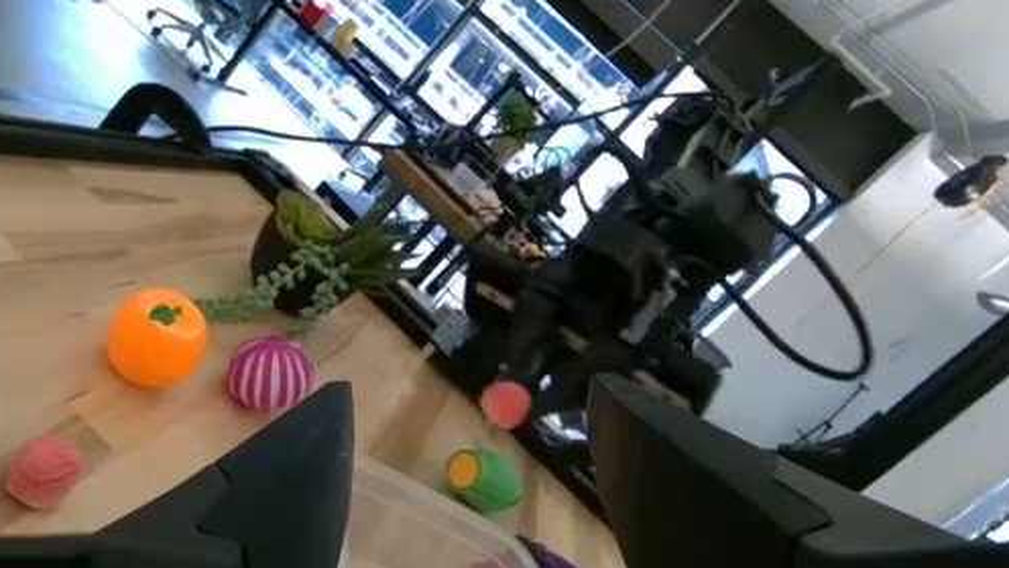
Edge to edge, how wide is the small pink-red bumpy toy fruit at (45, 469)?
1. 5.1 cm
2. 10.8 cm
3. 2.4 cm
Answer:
3
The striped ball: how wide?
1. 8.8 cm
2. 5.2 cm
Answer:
2
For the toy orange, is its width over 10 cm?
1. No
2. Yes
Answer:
1
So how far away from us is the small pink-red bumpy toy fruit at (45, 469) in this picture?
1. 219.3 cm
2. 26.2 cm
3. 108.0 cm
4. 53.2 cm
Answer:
2
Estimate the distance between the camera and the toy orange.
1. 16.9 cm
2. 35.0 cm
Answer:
2
